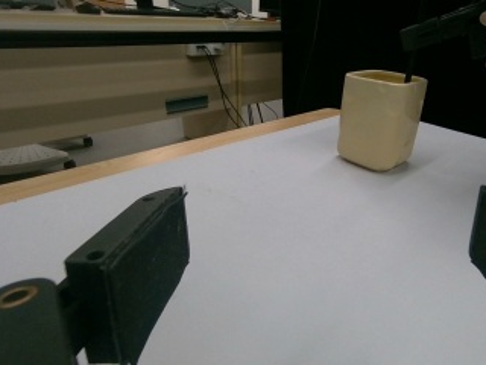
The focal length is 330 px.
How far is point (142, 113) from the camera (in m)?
1.388
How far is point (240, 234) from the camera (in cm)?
28.5
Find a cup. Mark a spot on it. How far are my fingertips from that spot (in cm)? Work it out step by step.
Where the fingertips would meet: at (321, 204), depth ≈ 11.4 cm
Cup: at (381, 108), depth ≈ 37.1 cm
Forward = object depth - fingertip depth = 37.1 - 11.4 = 25.7 cm
Right of the fingertips ≈ 9.0 cm
Down from the fingertips ≈ -9.1 cm
Straight-line distance = sqrt(forward^2 + right^2 + down^2) = sqrt(25.7^2 + 9.0^2 + (-9.1)^2) = 28.7 cm
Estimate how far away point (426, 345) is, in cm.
19.7
